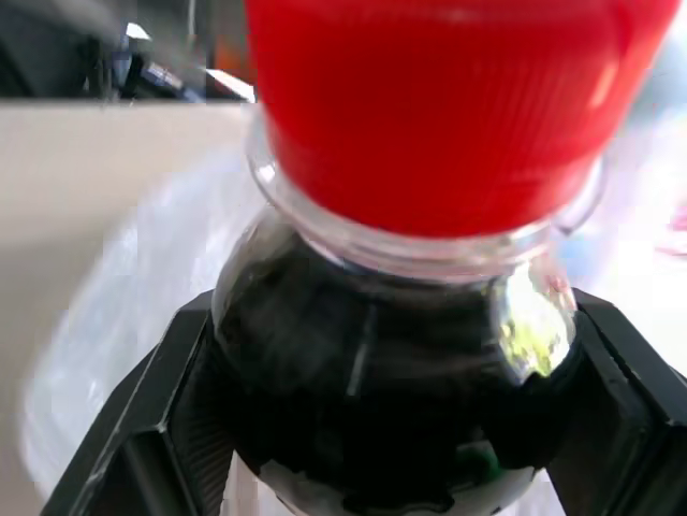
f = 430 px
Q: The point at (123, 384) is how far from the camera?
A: Approx. 0.072 metres.
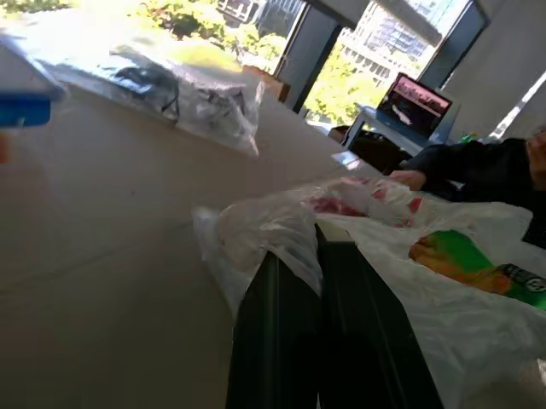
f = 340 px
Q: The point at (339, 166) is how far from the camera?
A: Approx. 0.719 metres.
